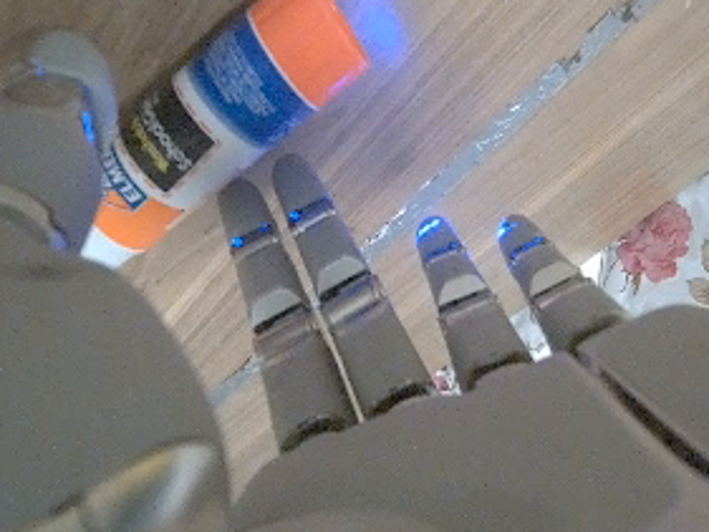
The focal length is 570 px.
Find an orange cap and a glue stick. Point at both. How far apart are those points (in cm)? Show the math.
Orange cap: pixel (301, 28), depth ≈ 12.7 cm
Glue stick: pixel (263, 76), depth ≈ 12.9 cm
Gap in the image plane ≈ 1.3 cm
Depth gap = 12.9 − 12.7 = 0.2 cm
Distance = √(gap in the image plane² + depth gap²) = √(1.3² + 0.2²) = 1.3 cm
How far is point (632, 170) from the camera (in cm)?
35.1
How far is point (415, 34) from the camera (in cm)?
17.3
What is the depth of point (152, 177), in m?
0.137
